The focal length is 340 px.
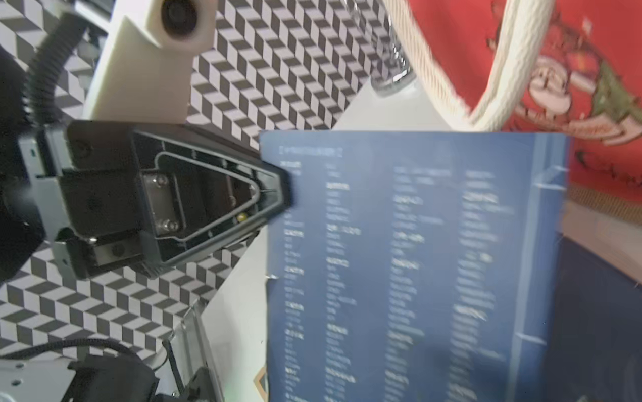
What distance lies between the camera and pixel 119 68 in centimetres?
20.2

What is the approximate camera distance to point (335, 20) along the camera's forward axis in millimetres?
736

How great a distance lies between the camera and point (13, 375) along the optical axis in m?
0.368

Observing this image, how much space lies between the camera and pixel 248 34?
675mm

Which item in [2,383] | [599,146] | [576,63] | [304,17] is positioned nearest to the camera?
[576,63]

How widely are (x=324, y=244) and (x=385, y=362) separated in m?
0.057

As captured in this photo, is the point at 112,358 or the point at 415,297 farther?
the point at 112,358

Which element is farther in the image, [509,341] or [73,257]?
[73,257]

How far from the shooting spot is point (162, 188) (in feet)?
0.666

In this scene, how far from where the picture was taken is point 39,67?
0.196 metres

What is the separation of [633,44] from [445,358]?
0.146m

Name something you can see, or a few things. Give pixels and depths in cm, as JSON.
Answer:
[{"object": "navy book", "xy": [407, 281], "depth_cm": 13.6}]

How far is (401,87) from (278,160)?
43.8cm

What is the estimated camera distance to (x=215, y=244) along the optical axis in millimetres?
192

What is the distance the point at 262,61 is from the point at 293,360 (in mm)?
616

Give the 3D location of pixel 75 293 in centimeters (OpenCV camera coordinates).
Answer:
(-38.2, 14.0, 61.6)

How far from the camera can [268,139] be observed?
0.177m

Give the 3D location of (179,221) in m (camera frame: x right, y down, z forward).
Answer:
(-0.076, 0.012, 0.205)
